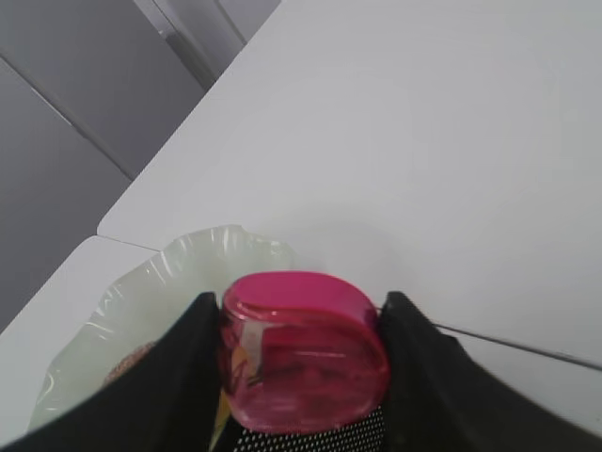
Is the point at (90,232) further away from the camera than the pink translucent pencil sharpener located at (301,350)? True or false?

true

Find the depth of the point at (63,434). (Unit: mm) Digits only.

63

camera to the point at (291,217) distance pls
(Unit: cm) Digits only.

41.7

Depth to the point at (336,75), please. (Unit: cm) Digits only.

56.1

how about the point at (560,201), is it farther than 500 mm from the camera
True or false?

false

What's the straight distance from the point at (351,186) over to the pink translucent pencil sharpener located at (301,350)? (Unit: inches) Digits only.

12.0

